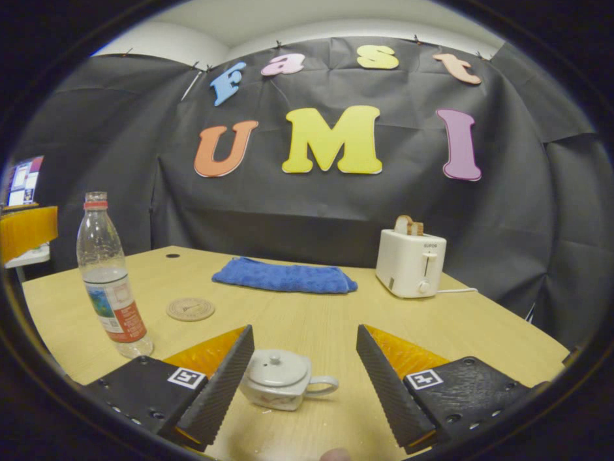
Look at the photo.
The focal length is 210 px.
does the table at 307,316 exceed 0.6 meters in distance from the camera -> No
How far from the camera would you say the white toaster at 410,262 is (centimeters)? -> 45.0 centimeters
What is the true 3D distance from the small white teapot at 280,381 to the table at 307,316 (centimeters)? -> 24.3 centimeters
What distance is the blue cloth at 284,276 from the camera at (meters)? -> 0.520 meters
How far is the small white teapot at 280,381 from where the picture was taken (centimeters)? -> 11.6 centimeters
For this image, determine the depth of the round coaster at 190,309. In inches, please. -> 12.4 inches
